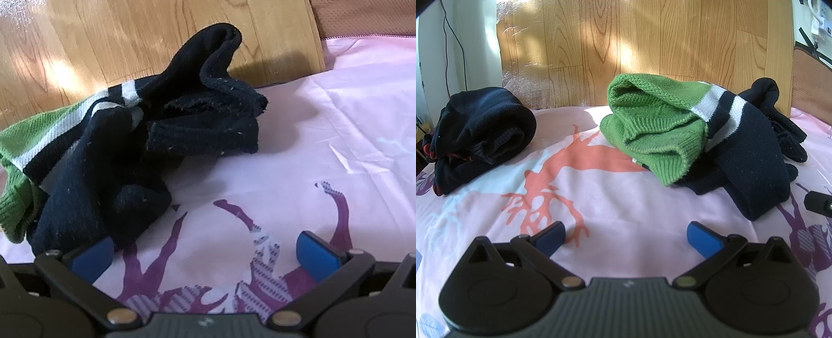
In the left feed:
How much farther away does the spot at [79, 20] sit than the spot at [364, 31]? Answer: about 9.7 cm
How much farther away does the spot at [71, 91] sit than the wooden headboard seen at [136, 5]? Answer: about 6.8 cm
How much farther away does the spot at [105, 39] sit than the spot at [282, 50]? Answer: about 8.0 cm
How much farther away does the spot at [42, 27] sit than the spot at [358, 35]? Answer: about 9.0 cm
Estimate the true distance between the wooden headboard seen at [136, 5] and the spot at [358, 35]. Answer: about 37.6 cm
